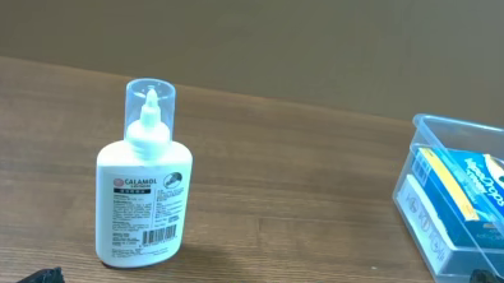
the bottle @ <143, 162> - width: 0.06 metres
